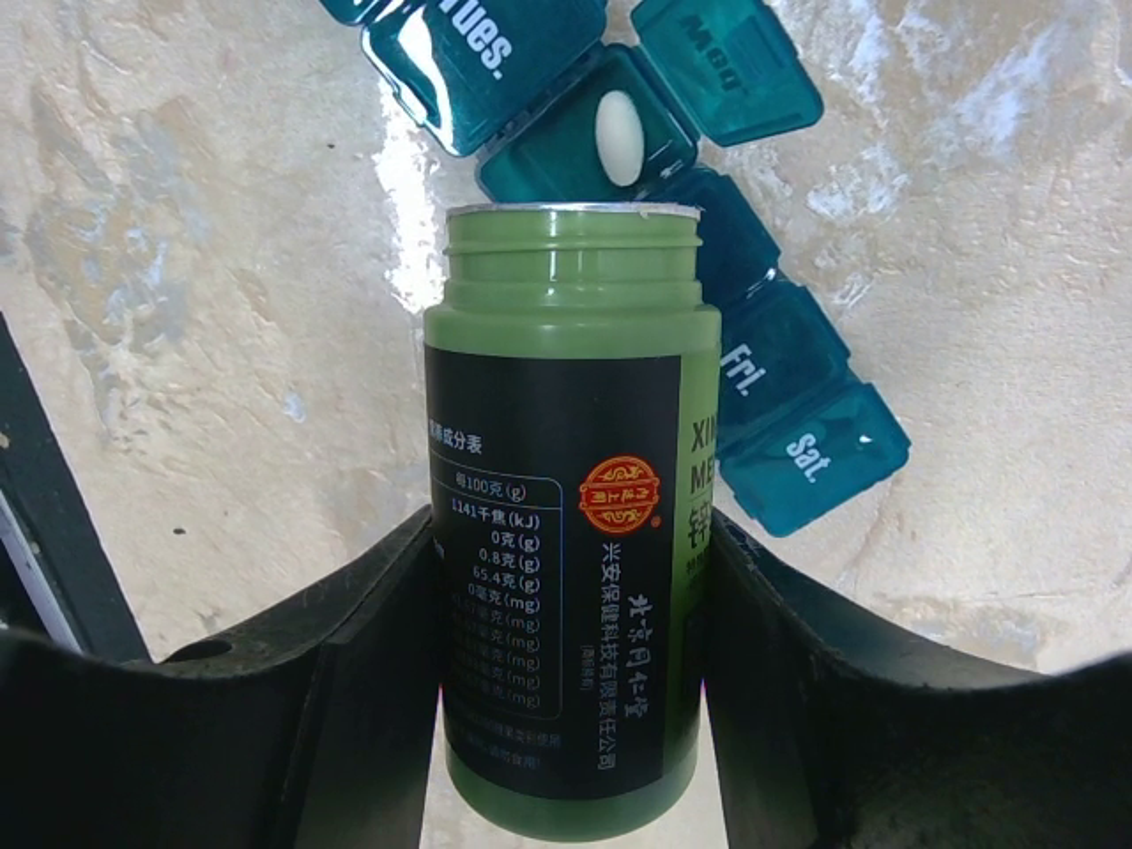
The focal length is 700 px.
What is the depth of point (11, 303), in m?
0.175
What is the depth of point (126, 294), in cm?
17.3
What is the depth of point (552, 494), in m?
0.100
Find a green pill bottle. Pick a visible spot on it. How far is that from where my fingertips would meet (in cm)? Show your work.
Where the fingertips would meet: at (573, 519), depth ≈ 14.9 cm
Green pill bottle: at (572, 336), depth ≈ 9.4 cm
Ahead = object depth - fingertip depth = 9.4 - 14.9 = -5.5 cm
Right of the fingertips ≈ 0.0 cm
Down from the fingertips ≈ -3.1 cm
Total distance = √(ahead² + right² + down²) = √((-5.5)² + 0.0² + (-3.1)²) = 6.3 cm
